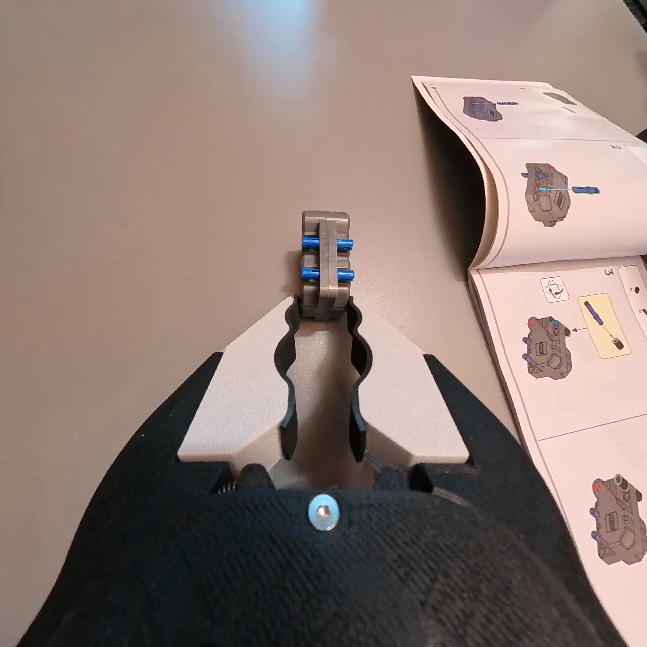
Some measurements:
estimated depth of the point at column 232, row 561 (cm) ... 4
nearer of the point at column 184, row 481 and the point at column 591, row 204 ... point at column 184, row 481
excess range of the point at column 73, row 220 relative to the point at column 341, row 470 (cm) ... 2
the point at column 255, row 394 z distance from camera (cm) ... 8
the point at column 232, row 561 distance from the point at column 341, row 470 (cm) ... 10
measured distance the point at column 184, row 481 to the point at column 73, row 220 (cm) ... 17
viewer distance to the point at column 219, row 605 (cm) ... 4
